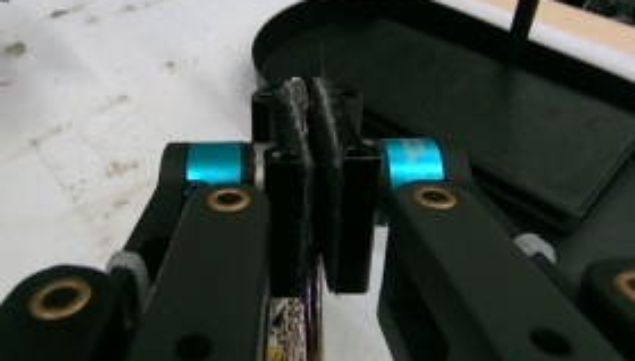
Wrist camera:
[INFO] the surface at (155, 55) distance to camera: 15 inches.
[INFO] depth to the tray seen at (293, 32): 15 inches.
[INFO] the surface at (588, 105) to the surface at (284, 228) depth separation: 8 inches.
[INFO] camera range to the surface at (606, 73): 12 inches.
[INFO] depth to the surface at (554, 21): 17 inches.
